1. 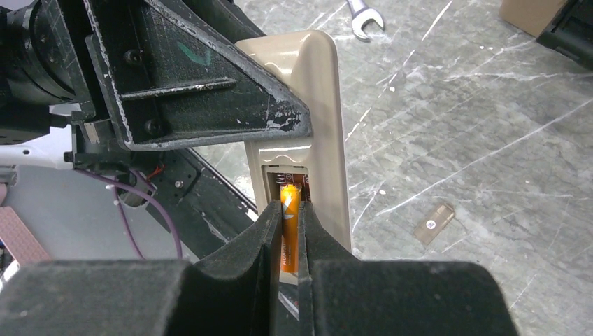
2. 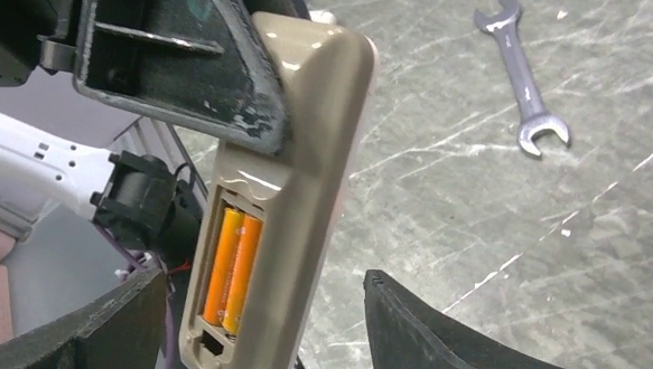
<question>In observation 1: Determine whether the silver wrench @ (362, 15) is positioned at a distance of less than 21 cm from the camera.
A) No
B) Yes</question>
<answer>A)</answer>
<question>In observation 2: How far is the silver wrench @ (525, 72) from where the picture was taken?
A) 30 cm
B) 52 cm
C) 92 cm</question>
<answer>B)</answer>
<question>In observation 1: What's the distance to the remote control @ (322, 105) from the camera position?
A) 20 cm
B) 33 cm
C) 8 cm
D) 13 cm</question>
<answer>D)</answer>
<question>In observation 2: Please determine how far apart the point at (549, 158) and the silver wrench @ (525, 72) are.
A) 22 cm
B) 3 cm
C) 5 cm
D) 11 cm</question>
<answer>D)</answer>
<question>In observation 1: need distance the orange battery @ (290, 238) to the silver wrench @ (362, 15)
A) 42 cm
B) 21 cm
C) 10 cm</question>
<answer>A)</answer>
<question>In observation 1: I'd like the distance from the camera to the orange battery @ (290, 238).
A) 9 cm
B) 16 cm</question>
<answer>A)</answer>
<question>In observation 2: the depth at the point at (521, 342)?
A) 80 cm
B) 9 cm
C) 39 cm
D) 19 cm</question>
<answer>C)</answer>
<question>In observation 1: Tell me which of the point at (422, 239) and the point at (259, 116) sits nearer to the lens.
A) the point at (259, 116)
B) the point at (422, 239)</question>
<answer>A)</answer>
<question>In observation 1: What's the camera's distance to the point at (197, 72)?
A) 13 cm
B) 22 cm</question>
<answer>A)</answer>
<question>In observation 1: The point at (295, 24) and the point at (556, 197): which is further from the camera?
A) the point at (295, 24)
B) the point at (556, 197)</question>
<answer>A)</answer>
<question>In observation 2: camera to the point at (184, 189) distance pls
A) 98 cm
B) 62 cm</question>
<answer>B)</answer>
